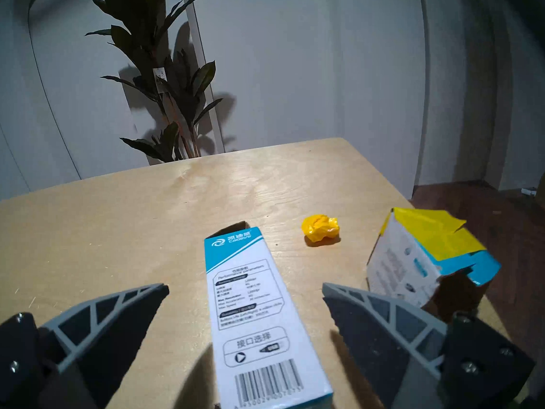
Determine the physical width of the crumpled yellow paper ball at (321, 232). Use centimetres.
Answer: Measured across, the crumpled yellow paper ball at (321, 232) comes to 3.3 cm.
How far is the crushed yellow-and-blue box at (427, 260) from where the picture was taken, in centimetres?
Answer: Relative to the camera, the crushed yellow-and-blue box at (427, 260) sits at a depth of 10.5 cm.
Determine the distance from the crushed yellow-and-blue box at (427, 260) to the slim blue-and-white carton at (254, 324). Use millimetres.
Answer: The real-world distance between the crushed yellow-and-blue box at (427, 260) and the slim blue-and-white carton at (254, 324) is approximately 91 mm.
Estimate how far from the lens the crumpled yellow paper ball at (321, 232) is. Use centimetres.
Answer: In this image, the depth of the crumpled yellow paper ball at (321, 232) is roughly 21.0 cm.
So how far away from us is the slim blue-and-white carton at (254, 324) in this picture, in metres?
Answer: The distance between the lens and the slim blue-and-white carton at (254, 324) is 0.113 m.
